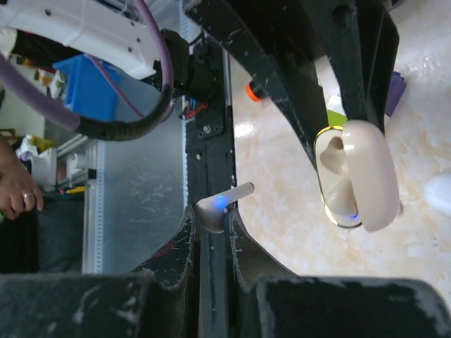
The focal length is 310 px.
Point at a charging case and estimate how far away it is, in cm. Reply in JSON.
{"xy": [354, 160], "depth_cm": 13.0}
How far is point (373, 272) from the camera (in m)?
0.348
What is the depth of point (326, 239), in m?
0.390
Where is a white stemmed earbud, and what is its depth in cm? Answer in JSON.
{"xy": [213, 204], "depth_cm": 13.8}
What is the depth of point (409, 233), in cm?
32.7
